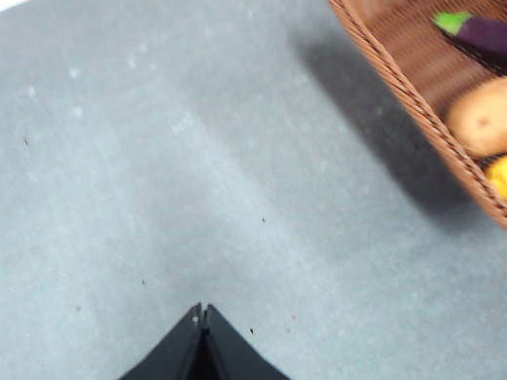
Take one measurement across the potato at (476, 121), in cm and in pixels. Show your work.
True size: about 7.0 cm
Edges: (476, 88), (476, 158)
Size in the image = 158 - 88 = 70 px
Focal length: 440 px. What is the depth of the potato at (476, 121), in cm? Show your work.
Distance from the camera = focal length * true size / size in the image = 440 * 7.0 / 70 = 44.0 cm
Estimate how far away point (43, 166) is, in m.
0.558
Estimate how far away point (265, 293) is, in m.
0.444
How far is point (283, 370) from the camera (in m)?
0.409
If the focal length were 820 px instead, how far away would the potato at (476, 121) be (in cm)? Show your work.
Distance from the camera = focal length * true size / size in the image = 820 * 7.0 / 70 = 82.0 cm
